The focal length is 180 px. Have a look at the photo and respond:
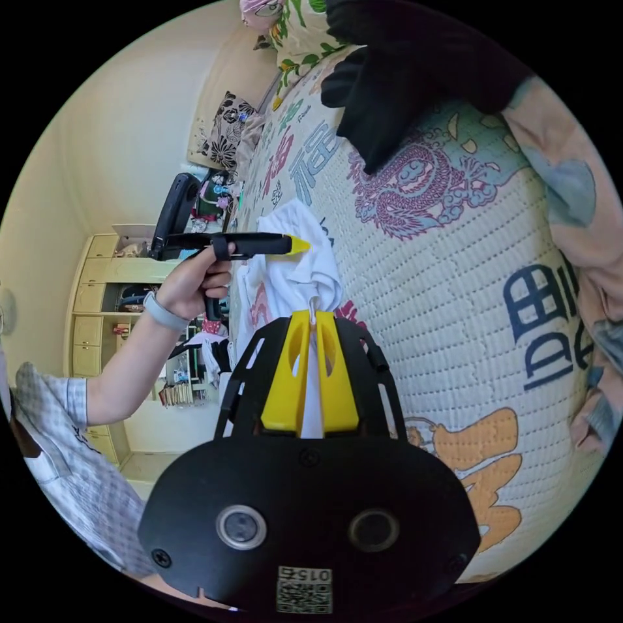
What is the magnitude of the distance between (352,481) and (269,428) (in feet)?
0.111

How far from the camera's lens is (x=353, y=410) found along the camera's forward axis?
6.2cm

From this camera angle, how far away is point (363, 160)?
14.9 cm

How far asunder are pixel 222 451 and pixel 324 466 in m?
0.031

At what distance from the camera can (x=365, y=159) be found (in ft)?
0.459

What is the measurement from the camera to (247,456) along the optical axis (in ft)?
0.139

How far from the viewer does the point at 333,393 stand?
0.225 feet

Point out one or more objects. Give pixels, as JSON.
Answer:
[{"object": "t-shirt", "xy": [302, 270]}]

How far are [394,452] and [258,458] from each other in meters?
0.041

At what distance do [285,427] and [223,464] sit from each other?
2.5cm

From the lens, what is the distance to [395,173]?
12.4cm

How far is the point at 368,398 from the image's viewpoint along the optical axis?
0.065m

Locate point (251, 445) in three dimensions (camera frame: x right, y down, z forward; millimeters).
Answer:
(-18, 41, 45)

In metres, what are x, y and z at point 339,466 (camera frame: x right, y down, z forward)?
(0.008, 0.044, 0.041)

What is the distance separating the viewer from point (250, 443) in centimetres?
4.6
